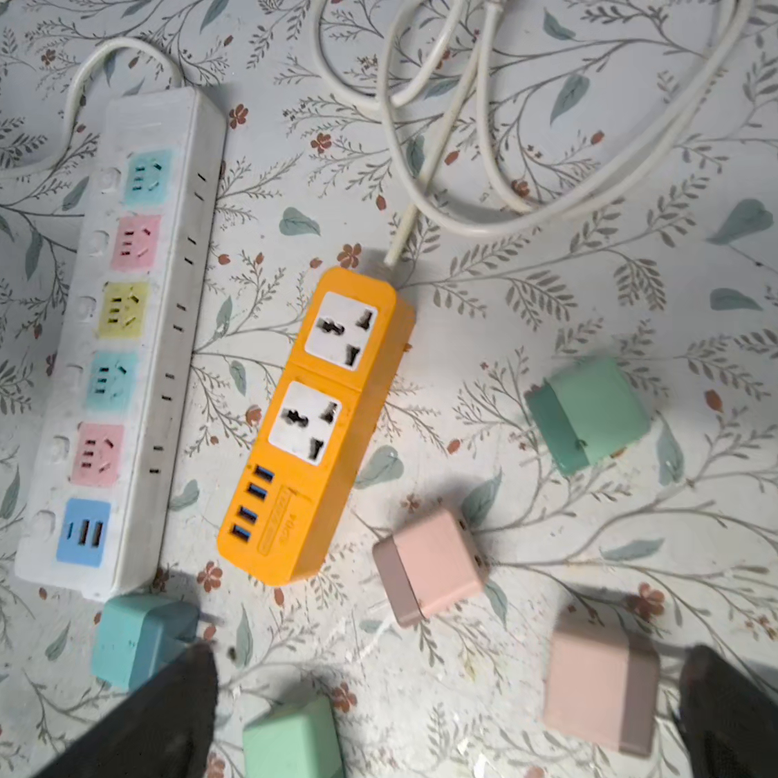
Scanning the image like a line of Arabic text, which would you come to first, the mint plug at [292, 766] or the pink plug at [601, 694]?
the pink plug
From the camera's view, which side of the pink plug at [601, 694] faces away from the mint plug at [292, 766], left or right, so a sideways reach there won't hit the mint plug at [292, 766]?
right
